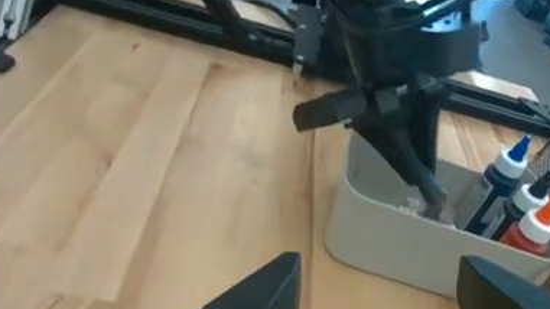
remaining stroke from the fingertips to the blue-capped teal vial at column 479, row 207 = 33.8 centimetres
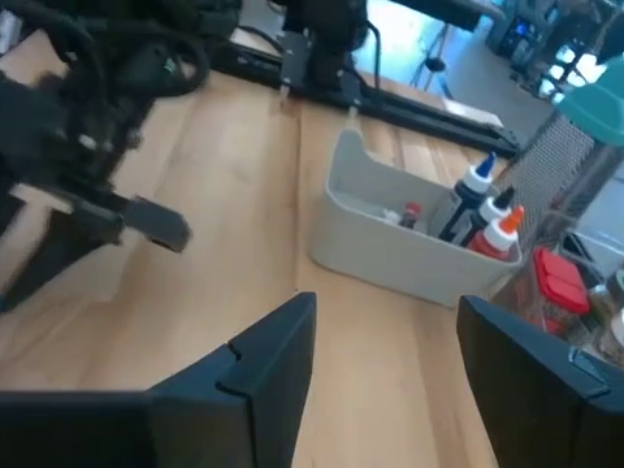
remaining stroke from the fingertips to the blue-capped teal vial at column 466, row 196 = 34.0 centimetres
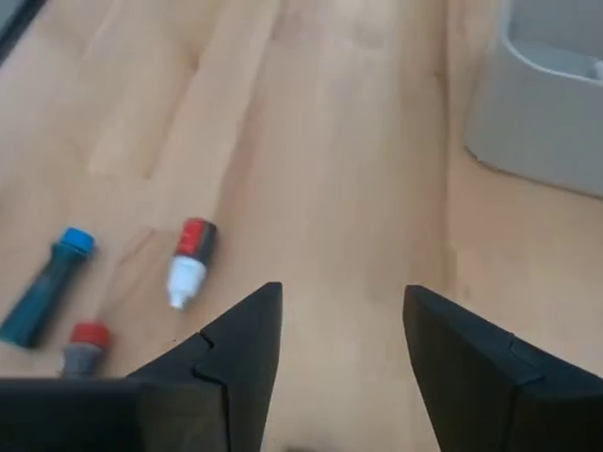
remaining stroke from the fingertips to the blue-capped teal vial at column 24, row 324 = 7.4 centimetres
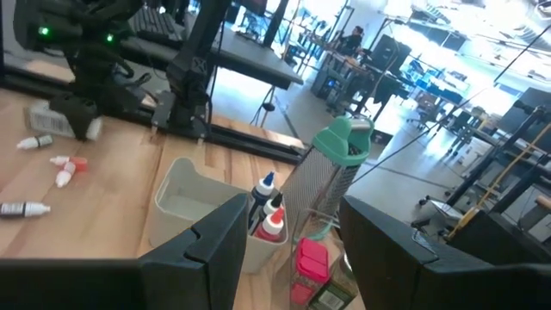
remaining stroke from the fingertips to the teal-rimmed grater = 35.2 centimetres
